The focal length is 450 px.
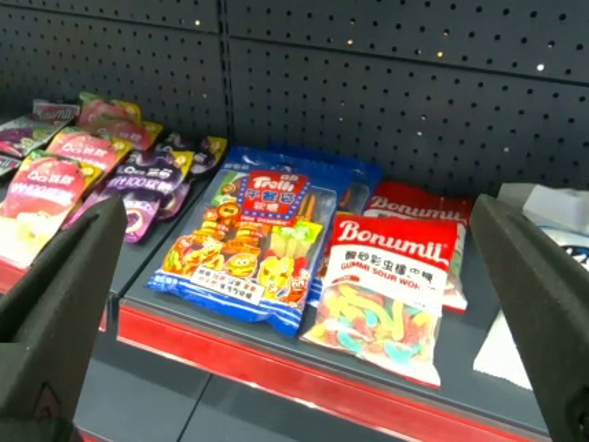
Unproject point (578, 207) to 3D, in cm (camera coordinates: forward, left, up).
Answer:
(47.5, -28.1, 1.3)

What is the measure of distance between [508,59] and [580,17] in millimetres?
64

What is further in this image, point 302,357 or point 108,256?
point 302,357

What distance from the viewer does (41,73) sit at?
68.8cm

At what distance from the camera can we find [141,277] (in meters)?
0.473

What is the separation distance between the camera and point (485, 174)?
1.864ft

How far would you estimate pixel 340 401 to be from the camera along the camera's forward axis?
40.8 cm

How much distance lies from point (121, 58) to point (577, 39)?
1.768ft

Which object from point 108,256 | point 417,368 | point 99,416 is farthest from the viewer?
point 99,416

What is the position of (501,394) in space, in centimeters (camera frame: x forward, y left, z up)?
(39.3, -17.2, -14.6)

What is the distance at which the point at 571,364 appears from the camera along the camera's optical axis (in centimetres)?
8.5

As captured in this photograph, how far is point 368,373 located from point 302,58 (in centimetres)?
36.0

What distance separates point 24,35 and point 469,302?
705mm

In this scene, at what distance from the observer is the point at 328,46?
0.522m

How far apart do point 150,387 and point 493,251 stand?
0.803 metres

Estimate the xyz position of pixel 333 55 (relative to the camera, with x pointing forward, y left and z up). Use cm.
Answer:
(52.8, -4.3, 18.9)

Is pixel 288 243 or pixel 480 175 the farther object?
pixel 480 175

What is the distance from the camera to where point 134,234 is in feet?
1.640

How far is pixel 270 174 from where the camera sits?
21.66 inches

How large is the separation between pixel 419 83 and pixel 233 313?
0.323 meters

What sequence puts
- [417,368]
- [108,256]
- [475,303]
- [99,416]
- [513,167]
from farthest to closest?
[99,416] → [513,167] → [475,303] → [417,368] → [108,256]

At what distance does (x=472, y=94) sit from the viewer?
20.07 inches
